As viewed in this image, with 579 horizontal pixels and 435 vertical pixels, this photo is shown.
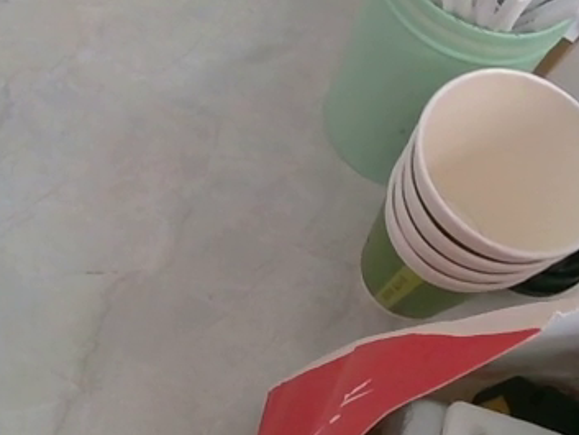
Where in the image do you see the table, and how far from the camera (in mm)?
(51, 224), 392 mm

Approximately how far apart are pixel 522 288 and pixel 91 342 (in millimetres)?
259

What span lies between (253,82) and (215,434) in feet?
0.77

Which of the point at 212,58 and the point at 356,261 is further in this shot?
the point at 212,58

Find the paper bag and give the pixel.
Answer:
(379,375)

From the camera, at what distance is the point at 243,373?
14.63 inches

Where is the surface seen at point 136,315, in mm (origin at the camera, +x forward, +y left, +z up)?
(376, 88, -58)

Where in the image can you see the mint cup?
(396, 68)

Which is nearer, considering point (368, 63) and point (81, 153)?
point (368, 63)

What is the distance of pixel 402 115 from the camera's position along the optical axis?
1.197ft

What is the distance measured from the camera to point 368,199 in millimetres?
429

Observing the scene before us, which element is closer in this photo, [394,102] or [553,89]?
[553,89]

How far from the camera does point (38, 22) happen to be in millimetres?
447

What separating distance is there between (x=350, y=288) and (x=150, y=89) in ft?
0.61

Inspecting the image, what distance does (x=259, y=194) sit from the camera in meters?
0.42

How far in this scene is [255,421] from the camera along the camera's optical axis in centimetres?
36.2

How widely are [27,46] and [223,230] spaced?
0.594ft

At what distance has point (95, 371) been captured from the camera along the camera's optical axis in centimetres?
36.1

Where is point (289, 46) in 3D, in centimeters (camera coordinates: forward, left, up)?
(46.8, 0.0, 12.1)

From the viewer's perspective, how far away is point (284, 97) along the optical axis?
45.1 cm
